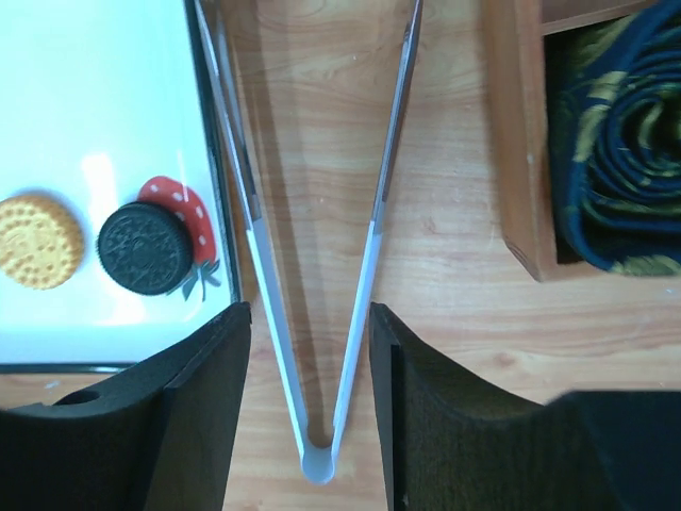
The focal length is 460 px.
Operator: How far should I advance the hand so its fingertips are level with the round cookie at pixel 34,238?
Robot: ~7.0 cm.
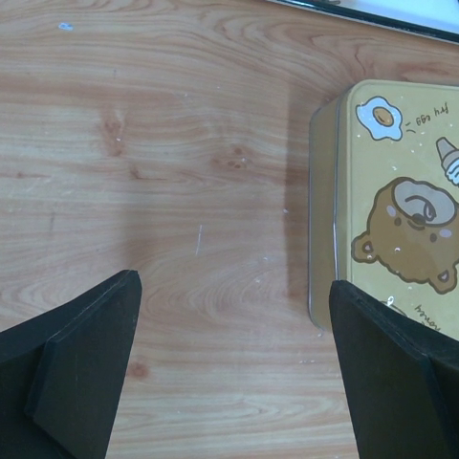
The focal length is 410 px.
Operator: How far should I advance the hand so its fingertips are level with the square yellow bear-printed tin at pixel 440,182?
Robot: ~12.9 cm.
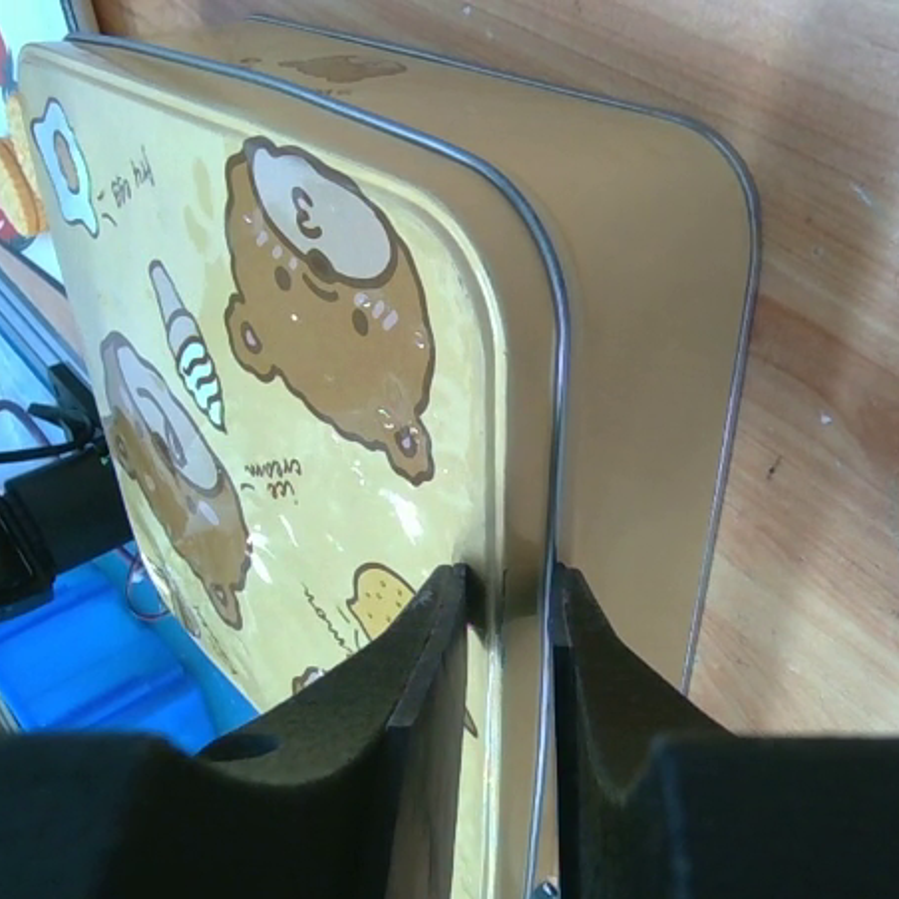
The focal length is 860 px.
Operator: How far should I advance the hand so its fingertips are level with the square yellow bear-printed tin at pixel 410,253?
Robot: ~2.2 cm.
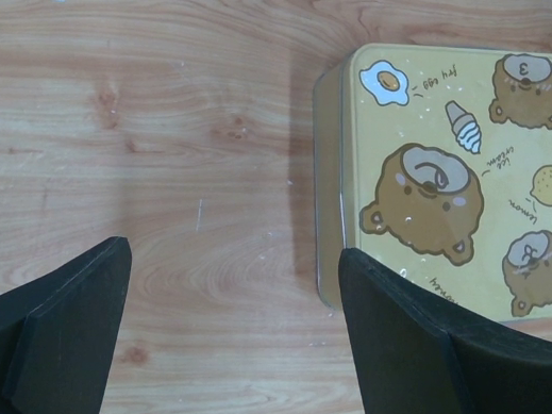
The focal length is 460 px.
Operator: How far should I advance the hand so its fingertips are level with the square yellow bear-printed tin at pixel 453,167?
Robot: ~12.7 cm.
